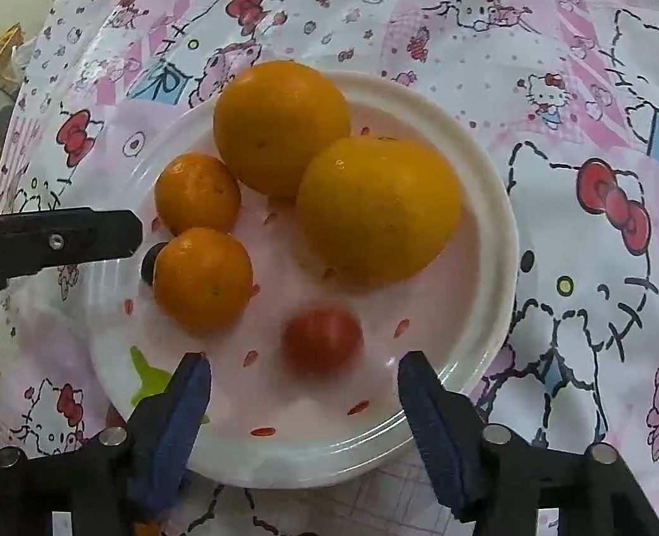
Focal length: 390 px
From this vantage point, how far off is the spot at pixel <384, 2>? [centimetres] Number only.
19.9

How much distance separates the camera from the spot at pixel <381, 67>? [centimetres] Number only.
19.2

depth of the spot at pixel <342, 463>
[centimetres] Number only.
12.0

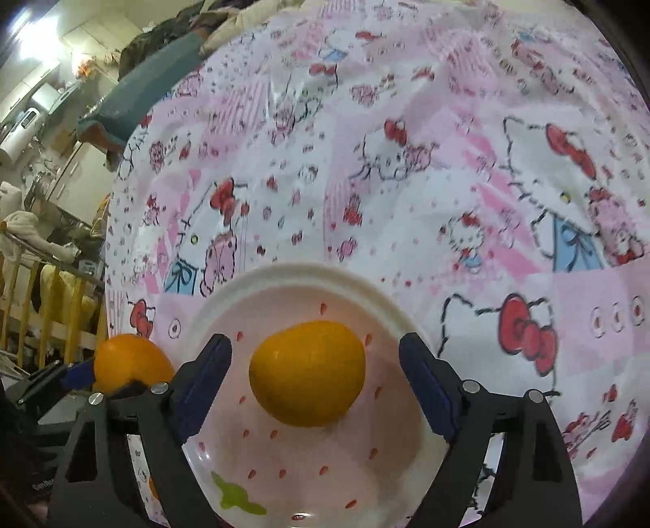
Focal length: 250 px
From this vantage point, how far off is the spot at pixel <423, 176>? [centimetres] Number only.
15.8

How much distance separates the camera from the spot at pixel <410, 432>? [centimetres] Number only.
10.7

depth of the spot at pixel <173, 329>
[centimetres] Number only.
20.1

